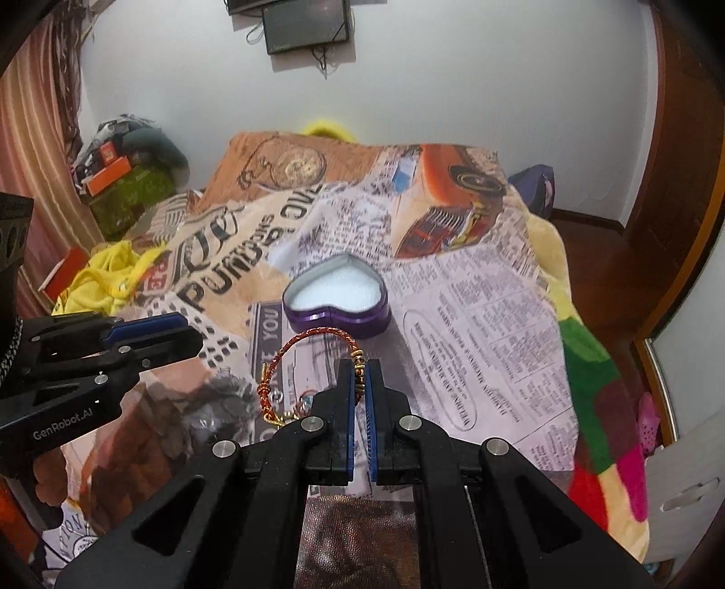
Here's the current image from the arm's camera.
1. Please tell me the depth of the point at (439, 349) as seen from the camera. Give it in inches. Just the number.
9.1
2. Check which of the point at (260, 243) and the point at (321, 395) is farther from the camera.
point at (260, 243)
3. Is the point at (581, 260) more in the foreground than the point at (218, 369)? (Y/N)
N
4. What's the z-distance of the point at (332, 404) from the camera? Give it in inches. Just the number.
3.6
